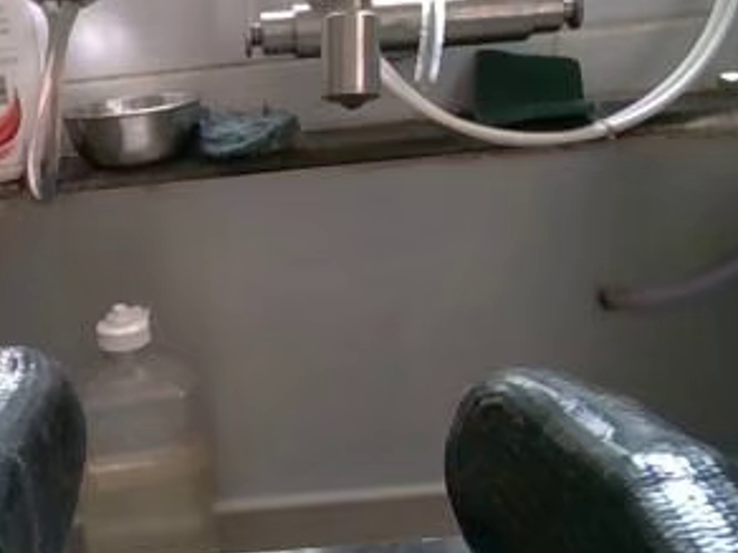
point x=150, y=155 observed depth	563 mm.
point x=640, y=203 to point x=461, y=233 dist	100 mm.
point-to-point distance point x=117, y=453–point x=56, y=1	256 mm.
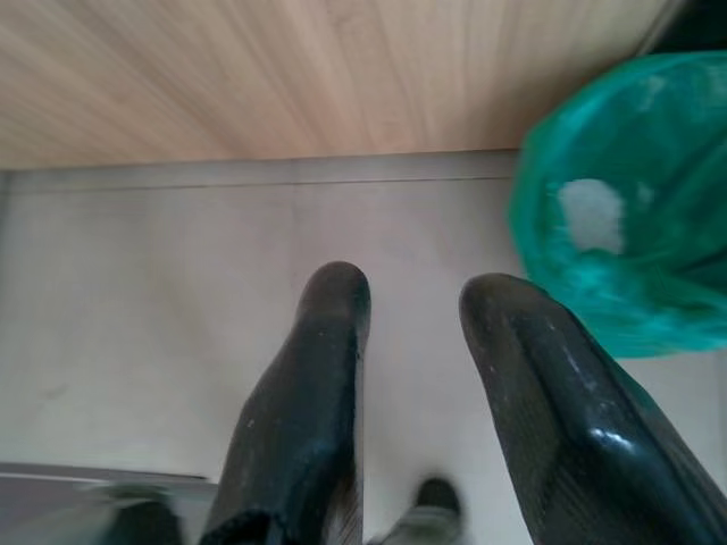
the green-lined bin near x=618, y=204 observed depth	544 mm.
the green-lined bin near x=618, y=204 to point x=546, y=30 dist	232 mm.
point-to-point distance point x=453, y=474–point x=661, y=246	374 mm.
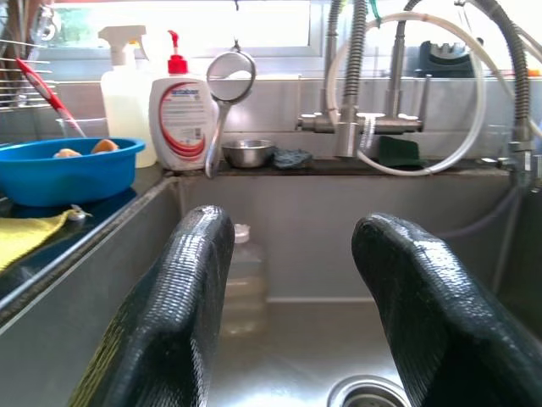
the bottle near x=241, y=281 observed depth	471 mm.
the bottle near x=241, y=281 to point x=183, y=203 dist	143 mm.
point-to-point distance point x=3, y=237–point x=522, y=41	515 mm.
